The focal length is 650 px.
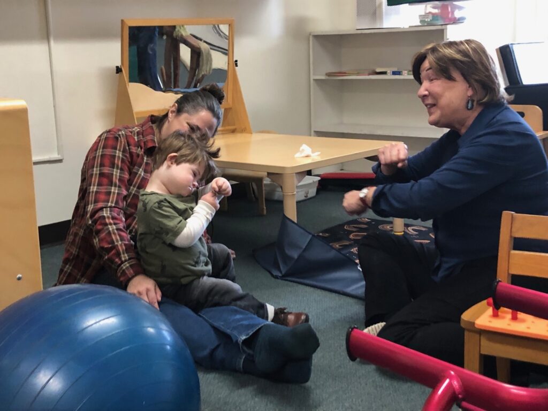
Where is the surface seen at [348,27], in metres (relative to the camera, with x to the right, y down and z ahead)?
(0.53, -1.27, 4.64)

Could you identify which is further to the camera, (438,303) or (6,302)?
(438,303)

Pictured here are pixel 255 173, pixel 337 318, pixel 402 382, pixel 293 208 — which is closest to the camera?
pixel 402 382

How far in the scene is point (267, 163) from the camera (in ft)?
8.54

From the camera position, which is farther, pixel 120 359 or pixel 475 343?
pixel 475 343

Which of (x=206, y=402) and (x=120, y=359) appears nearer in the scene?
(x=120, y=359)

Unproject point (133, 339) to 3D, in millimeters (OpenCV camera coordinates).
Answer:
(-260, 248, 1203)

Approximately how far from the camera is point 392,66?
14.8 ft

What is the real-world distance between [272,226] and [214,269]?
1385mm

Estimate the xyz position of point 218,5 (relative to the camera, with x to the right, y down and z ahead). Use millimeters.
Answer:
(-330, -1190, 3875)

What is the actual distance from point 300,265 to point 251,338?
82 centimetres

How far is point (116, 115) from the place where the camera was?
330 centimetres

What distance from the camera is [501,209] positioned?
1.71 metres

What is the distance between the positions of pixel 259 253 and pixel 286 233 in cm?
34

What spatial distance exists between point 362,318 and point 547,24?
121 inches

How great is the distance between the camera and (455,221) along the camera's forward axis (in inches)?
70.4

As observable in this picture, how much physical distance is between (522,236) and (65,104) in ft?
7.94

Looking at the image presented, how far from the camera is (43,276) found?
108 inches

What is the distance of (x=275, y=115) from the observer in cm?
437

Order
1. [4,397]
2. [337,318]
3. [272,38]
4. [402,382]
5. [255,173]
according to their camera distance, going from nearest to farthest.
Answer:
[4,397] < [402,382] < [337,318] < [255,173] < [272,38]

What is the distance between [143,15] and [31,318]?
2631 millimetres

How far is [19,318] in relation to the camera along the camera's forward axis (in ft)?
3.95

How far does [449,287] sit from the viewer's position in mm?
1750
